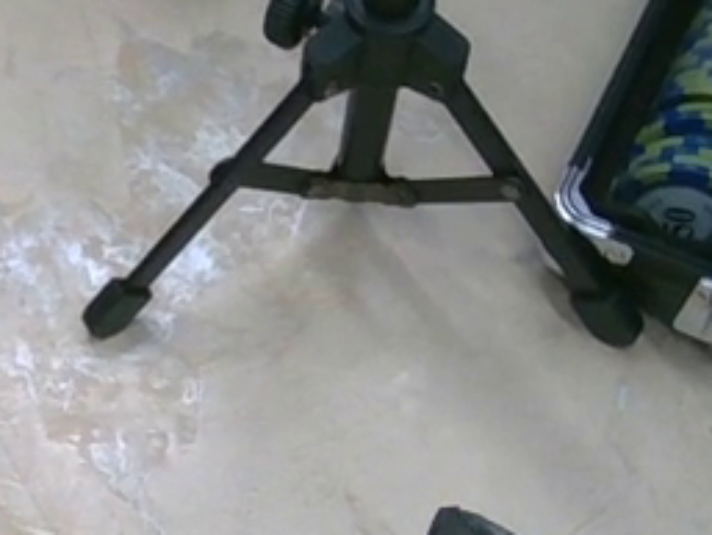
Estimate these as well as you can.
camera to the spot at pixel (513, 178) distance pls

Approximately 14 inches

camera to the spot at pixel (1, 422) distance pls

Approximately 14 inches

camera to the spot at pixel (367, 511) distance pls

Approximately 14 inches

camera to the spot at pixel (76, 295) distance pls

Approximately 15 inches

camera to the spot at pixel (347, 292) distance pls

Approximately 15 inches

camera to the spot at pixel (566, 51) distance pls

Approximately 18 inches

